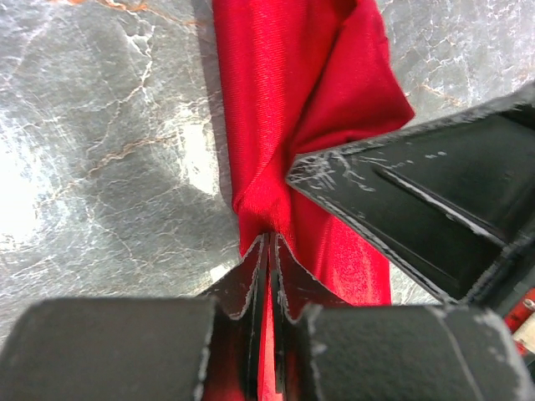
On which side, left or right, of the fingers is the red cloth at (x=309, y=83)?
Answer: right
Quick one: depth of the red cloth at (x=309, y=83), in cm?
Answer: 14 cm
